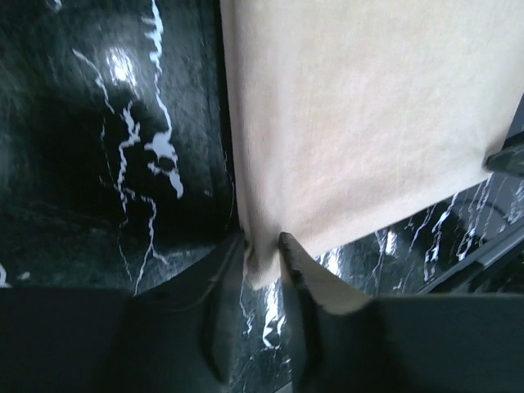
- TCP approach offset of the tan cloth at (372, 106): 2.2 in
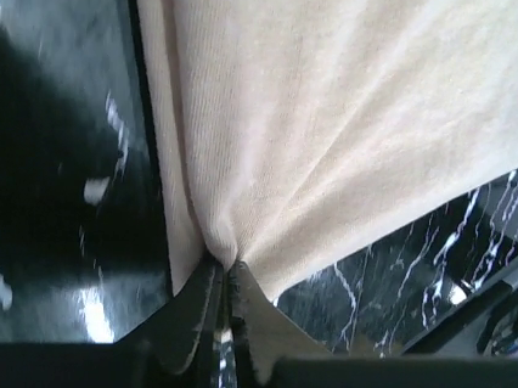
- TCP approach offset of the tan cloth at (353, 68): 1.9 in
